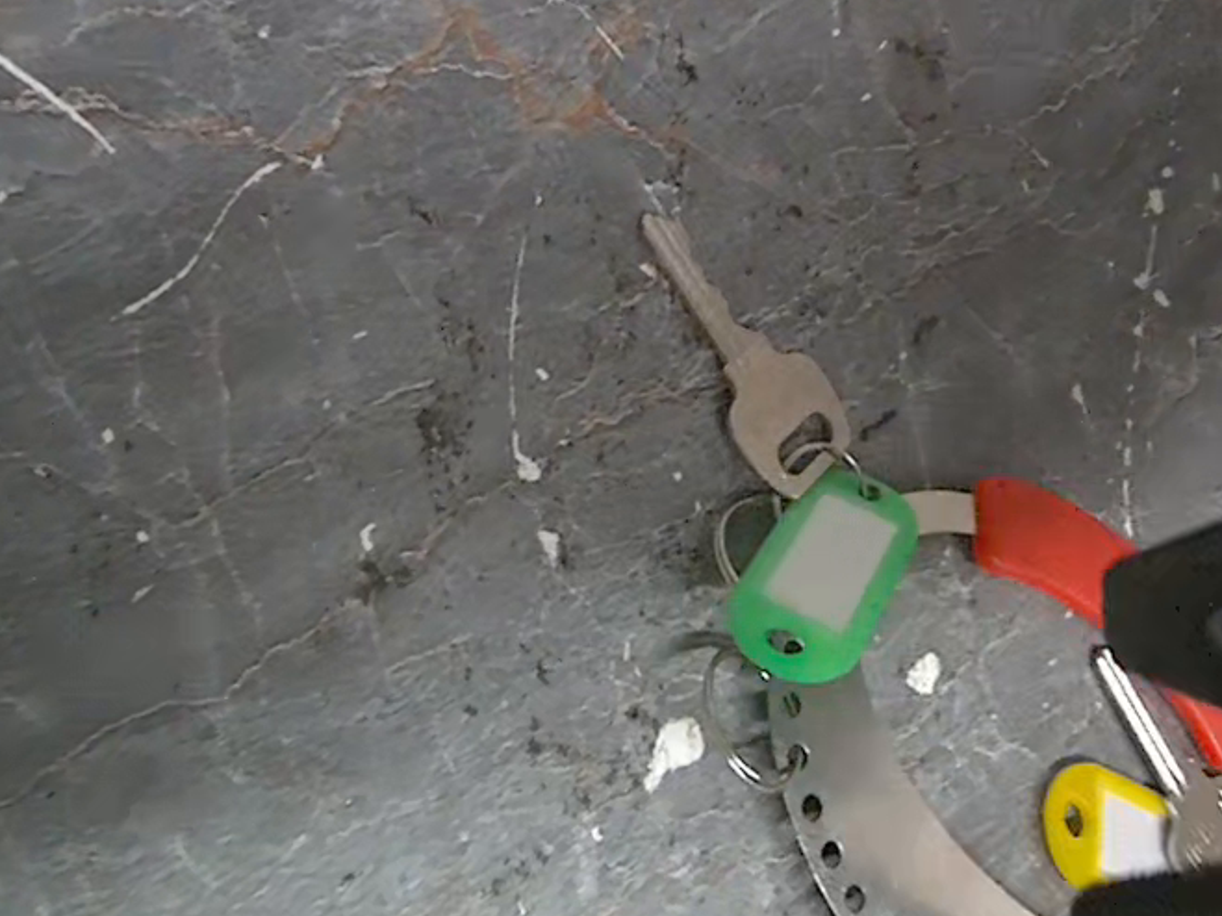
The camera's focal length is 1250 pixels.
With the yellow-tagged key as reference, answer right or left: where is the green tag in the image?
Left.

If the fingers spread to 1 centimeter, is the green tag narrow enough for them? Reply YES or NO.
NO.

Where is the green tag vertically in the frame compared to the yellow-tagged key, up or down?
Up.

